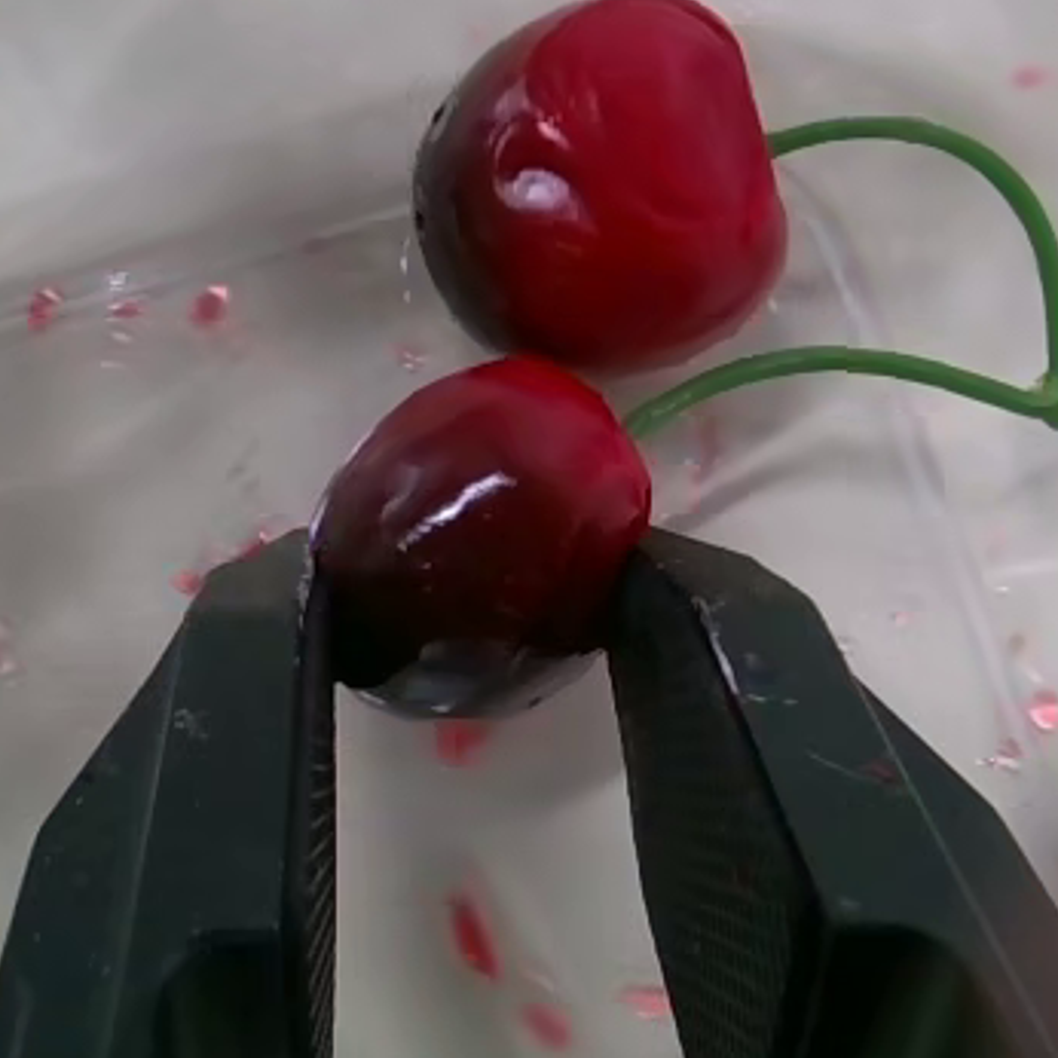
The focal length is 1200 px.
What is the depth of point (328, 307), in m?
0.122
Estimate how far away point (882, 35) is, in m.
0.125
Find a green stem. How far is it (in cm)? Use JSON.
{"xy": [1053, 402], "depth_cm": 11.6}
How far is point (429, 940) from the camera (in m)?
0.105
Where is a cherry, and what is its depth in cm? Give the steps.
Location: (597, 218)
Edges: (544, 16), (642, 366)
Span in pixels = √((642 - 544)² + (366 - 16)²) = 363 px
Real span ≈ 3.0 cm
Depth = focal length × real span / span in pixels = 1200 × 3.0 / 363 = 9.9 cm
